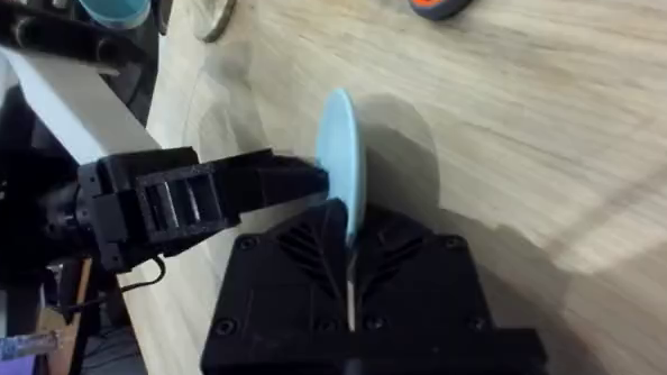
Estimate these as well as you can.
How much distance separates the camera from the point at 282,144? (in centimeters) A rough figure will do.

32 cm.

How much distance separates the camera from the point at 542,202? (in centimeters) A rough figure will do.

17 cm.

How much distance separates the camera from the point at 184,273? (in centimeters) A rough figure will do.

45 cm.

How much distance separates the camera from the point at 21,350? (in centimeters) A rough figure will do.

125 cm.

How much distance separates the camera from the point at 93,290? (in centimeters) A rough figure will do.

118 cm.

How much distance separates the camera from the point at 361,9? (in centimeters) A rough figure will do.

26 cm.

